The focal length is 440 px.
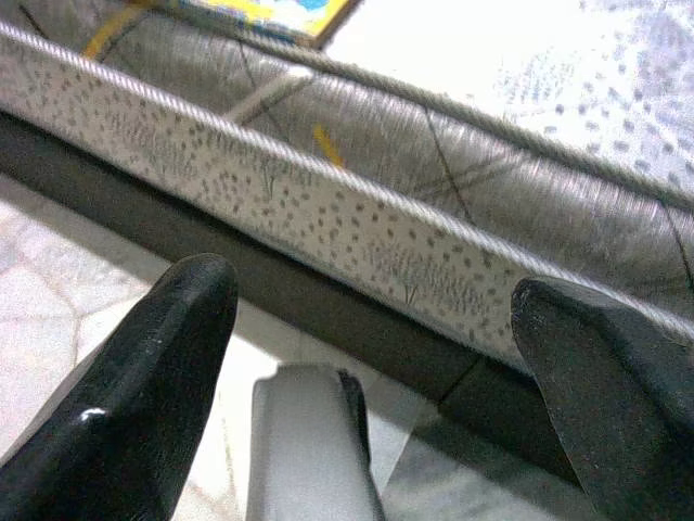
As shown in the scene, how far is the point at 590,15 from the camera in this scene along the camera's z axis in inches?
13.24

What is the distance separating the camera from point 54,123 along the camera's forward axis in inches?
19.13

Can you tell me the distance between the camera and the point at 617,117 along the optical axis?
271 mm

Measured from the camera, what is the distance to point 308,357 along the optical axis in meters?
0.586

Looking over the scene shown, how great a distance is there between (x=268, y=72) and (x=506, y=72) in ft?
0.530

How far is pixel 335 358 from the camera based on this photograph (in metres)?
0.583

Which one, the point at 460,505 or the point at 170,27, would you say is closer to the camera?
the point at 170,27

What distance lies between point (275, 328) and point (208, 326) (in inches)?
21.11

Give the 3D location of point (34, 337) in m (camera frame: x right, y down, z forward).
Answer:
(-0.429, 0.106, 0.600)

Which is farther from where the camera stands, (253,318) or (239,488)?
(253,318)

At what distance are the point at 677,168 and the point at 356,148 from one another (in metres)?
0.190

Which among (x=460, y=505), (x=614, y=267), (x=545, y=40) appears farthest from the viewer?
(x=460, y=505)

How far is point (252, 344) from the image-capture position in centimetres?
59.5

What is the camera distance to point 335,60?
28.8 centimetres

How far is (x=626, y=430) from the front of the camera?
2.41 inches

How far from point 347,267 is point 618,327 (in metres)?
0.335

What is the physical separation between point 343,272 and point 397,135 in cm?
16.4

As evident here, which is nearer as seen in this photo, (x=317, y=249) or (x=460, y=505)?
(x=317, y=249)

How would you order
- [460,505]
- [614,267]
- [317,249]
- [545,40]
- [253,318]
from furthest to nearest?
[253,318], [460,505], [317,249], [545,40], [614,267]

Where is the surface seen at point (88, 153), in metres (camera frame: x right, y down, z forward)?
(-0.297, -0.122, 0.502)

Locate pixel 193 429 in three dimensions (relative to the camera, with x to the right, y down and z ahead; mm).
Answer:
(-27, 30, 77)

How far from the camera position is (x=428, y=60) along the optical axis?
29.5 cm

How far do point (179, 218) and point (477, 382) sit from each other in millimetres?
367
